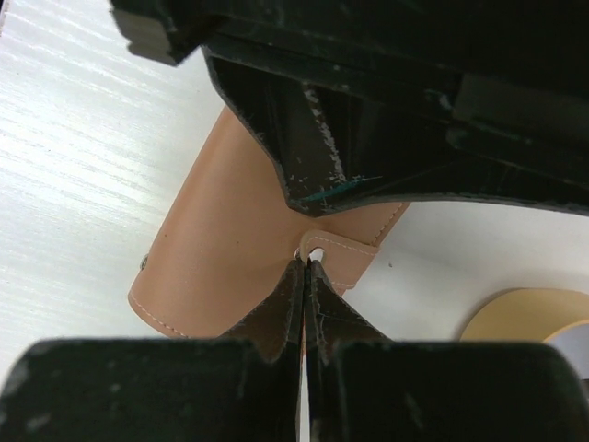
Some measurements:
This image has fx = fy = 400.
Question: I wonder if the spot at x=51, y=222 is further away from the camera than the spot at x=287, y=63. Return JSON.
Answer: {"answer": true}

Question: distance camera the spot at x=306, y=154
In inches, please. Round it. Return JSON.
Answer: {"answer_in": 4}

Question: Along the viewing direction, how far away is the spot at x=46, y=244 in inches? Round it. Return JSON.
Answer: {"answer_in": 6}

Question: Looking at this photo, what's the depth of the spot at x=158, y=215 in inches? Round it. Return JSON.
Answer: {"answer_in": 6}

Question: Please tell me the depth of the spot at x=256, y=174 as seen from the camera. In inches, please. Round it. Return JSON.
Answer: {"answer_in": 6}

Question: Guess how far the spot at x=236, y=162 is from the lens. In inches, please. Round it. Return JSON.
Answer: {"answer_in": 6}

